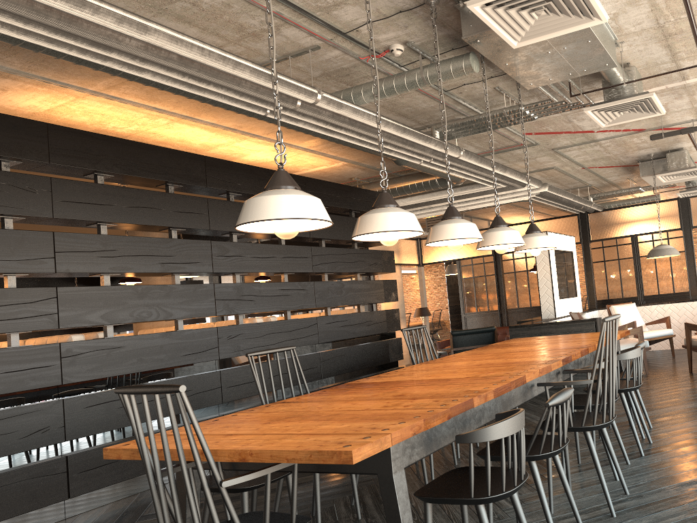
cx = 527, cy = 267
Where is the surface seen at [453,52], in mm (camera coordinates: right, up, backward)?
(-577, 1646, -4347)

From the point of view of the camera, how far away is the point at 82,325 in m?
4.04

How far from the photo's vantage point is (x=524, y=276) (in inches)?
510

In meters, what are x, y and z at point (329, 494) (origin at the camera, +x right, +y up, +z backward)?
(-1.33, -1.52, -3.80)

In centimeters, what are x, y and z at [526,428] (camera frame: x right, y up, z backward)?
(-1, -145, -510)

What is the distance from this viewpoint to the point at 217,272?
5.09m

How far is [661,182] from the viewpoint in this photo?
31.5ft

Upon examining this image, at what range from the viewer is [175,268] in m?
4.73

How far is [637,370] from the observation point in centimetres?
407

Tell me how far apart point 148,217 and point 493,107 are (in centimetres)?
317

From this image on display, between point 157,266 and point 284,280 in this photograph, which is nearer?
point 157,266

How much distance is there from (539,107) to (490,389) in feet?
11.1

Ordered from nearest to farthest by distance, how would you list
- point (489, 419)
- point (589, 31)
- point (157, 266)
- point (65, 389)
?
point (489, 419) → point (589, 31) → point (65, 389) → point (157, 266)

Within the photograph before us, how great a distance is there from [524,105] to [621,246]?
23.9 feet

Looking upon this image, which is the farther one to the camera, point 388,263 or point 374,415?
point 388,263

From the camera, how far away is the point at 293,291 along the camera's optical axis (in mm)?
5876

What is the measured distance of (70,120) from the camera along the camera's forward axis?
4.88 meters

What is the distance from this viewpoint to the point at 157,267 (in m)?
4.59

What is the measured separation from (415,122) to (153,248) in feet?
8.67

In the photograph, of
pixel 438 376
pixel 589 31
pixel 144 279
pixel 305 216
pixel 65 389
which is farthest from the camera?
pixel 144 279

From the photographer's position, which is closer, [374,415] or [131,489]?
[374,415]

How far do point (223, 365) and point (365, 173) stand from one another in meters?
3.54

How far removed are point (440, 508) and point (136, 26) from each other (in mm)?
3033
